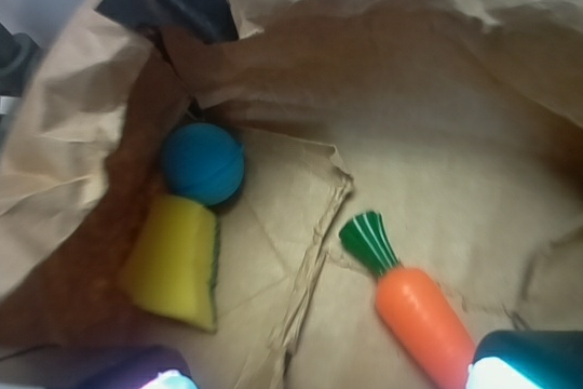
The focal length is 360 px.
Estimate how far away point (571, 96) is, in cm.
13.8
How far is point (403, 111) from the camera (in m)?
0.189
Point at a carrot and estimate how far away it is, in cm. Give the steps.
Location: (412, 307)
Endpoints: (388, 327), (438, 288)
Size in pixels = √((438 − 388)² + (327 − 288)²) = 63 px
Real size ≈ 3.0 cm
Depth = focal length × real size / size in pixels = 360 × 3.0 / 63 = 17.1 cm
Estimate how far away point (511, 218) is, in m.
0.185
